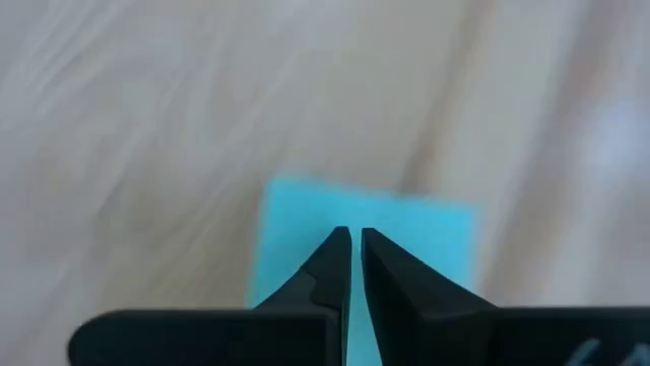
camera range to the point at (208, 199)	0.11 meters.
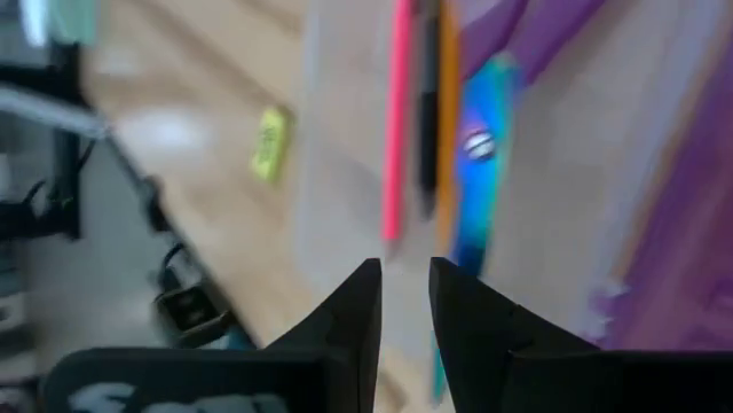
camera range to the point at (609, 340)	0.13 meters.
